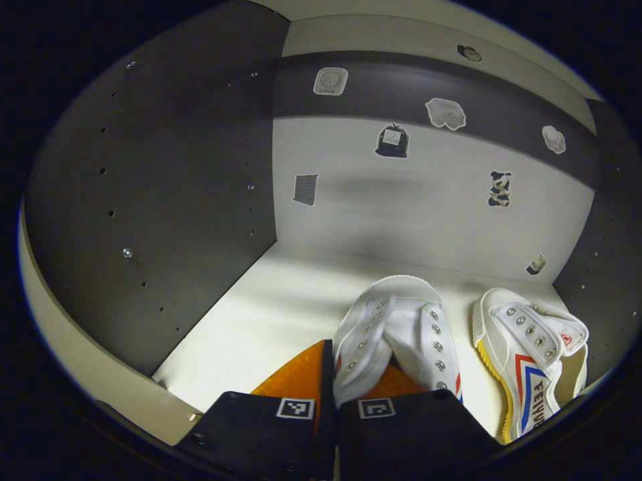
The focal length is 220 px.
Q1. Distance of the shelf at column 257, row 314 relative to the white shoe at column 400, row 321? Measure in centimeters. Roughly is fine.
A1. ~13 cm

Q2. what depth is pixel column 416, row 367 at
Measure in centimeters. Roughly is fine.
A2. ~8 cm

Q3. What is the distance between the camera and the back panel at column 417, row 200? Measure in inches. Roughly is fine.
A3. ~9 in

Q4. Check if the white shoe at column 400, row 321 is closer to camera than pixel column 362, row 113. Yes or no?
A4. Yes

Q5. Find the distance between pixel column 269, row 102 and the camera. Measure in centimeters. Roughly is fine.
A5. ~20 cm

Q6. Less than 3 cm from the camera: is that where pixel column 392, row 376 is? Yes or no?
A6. No

